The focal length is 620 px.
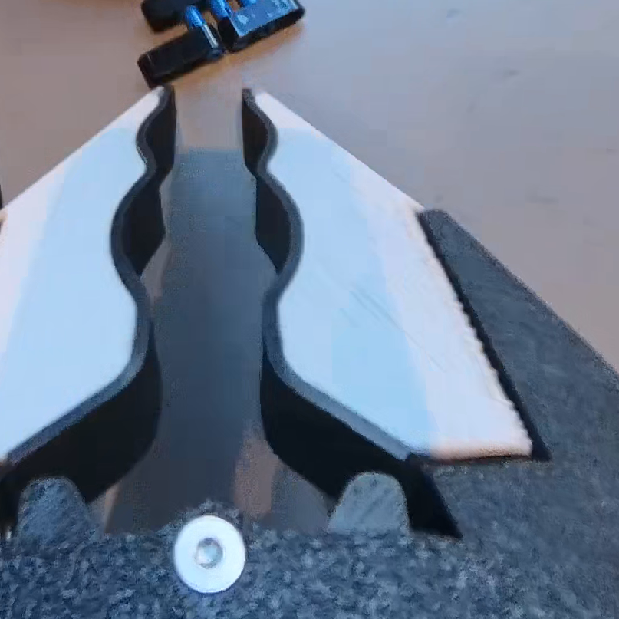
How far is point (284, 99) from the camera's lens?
159 millimetres

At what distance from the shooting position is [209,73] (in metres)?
0.158

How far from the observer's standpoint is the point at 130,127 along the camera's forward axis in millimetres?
109

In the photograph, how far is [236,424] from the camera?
0.153 m

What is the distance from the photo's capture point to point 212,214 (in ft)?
0.511

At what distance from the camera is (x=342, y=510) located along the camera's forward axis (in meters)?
0.066

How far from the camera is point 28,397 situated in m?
0.069
